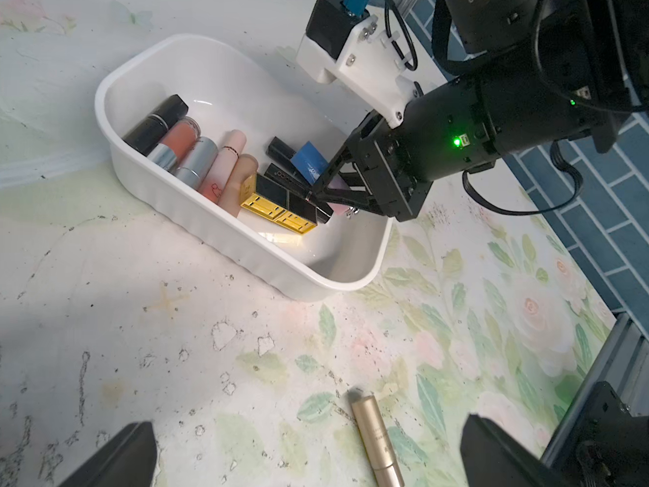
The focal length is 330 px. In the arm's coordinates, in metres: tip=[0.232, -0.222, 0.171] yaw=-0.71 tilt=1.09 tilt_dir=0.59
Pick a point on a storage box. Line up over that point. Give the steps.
Storage box: at (254, 257)
Where the gripper would land: (194, 444)
Offset right in the image: about 0.019 m
Offset up in the image: about 0.118 m
Image right, in the arm's axes = (cos(yaw), sin(yaw)) = (cos(-0.71), sin(-0.71)) = (0.758, -0.652)
Image up, in the arm's axes = (-sin(yaw), cos(yaw)) = (0.652, 0.758)
Move = offset right * image right + offset up * image up = 0.019 * (0.758, -0.652) + 0.118 * (0.652, 0.758) = (0.091, 0.077) m
Goal = tip + move = (0.232, -0.222) + (0.091, 0.077) = (0.323, -0.145) m
Distance to move = sqrt(0.091^2 + 0.077^2) = 0.119 m
Lined up to begin with (within 0.02 m)? 0.119 >= 0.02, so no
